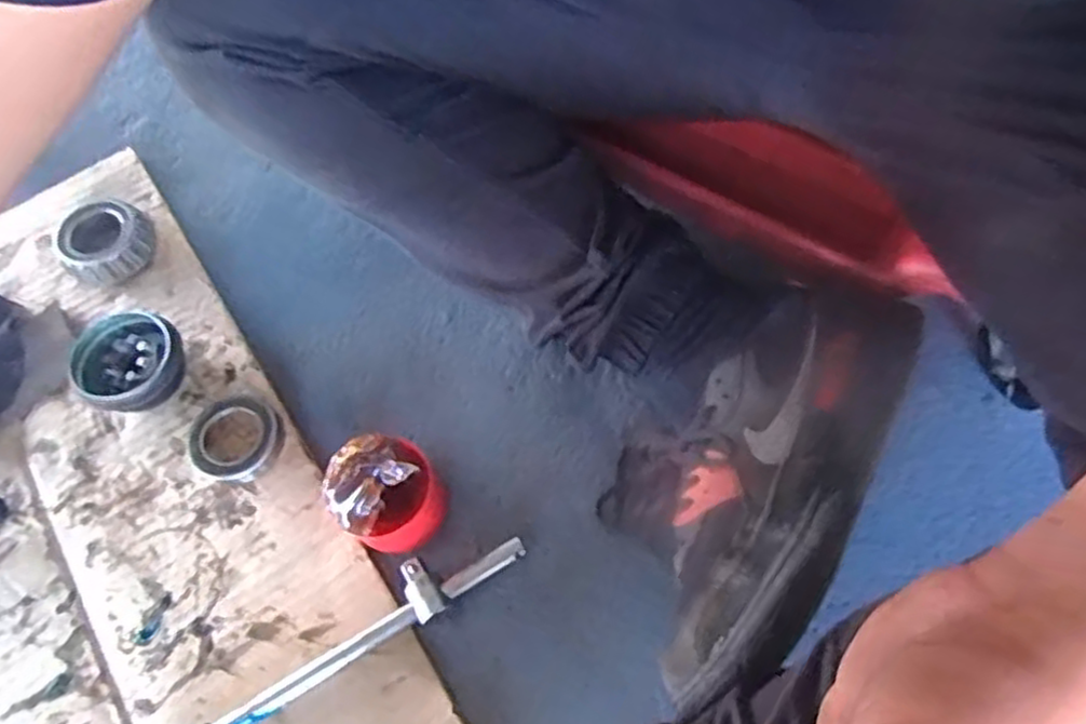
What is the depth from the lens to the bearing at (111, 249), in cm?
59.1
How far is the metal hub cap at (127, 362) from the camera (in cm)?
53.8
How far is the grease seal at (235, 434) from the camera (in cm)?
52.1
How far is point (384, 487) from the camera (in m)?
0.453
